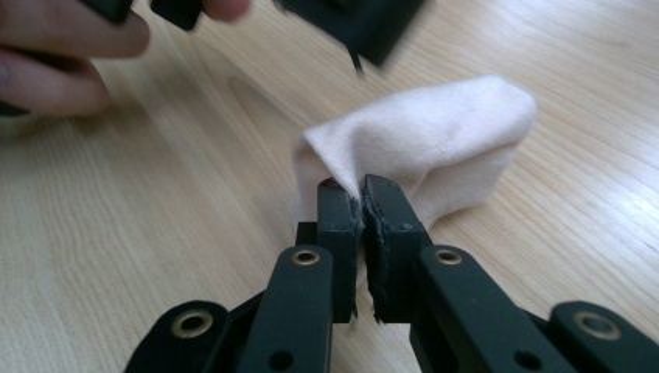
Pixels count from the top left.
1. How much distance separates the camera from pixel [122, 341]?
105 millimetres.
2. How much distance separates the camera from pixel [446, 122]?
90 millimetres.
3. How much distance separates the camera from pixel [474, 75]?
192 millimetres.
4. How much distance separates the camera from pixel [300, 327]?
50 millimetres.
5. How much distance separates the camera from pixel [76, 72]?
138 millimetres.
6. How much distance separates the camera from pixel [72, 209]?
132 millimetres.
